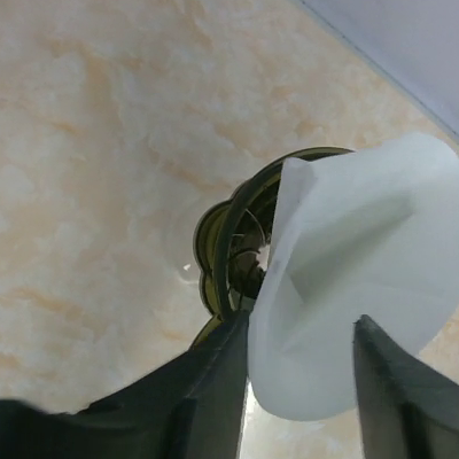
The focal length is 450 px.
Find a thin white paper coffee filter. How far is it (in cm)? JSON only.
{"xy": [378, 227], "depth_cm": 19.9}
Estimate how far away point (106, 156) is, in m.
0.350
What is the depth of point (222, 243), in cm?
17.9
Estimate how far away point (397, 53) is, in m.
0.423
